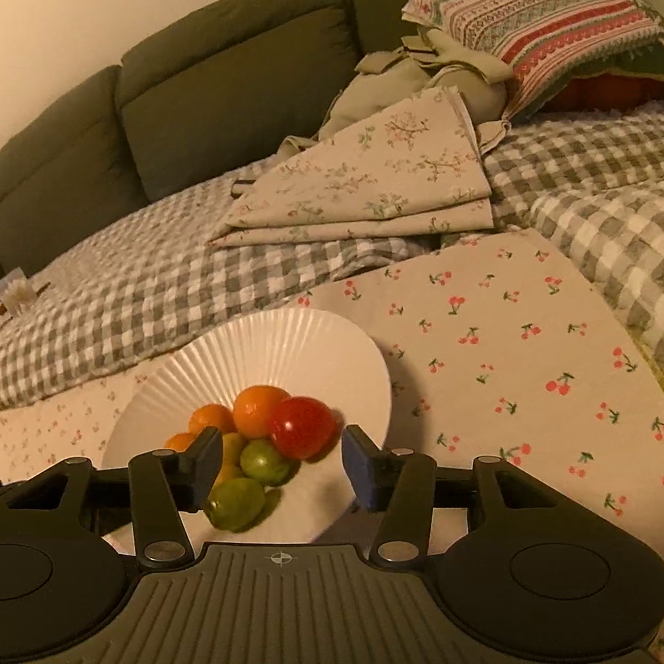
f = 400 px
Input: Keeping the cherry-print cloth at (508, 358) where it is, which way must the white ribbed plate at (307, 352) be moved to reach it, right or left?
1. right
2. left
Output: 1
Input: Choose right or left: where is the cherry-print cloth at (508, 358) relative to the red fruit at (301, 424) in the photo?
1. left
2. right
Output: 2
Input: The cherry-print cloth at (508, 358): which way does the green fruit at (235, 501) have to move to get there, right or left?
1. right
2. left
Output: 1
Input: With respect to the green fruit at (235, 501), does the white ribbed plate at (307, 352) appear down or up in the frame?
1. up
2. down
Output: 1
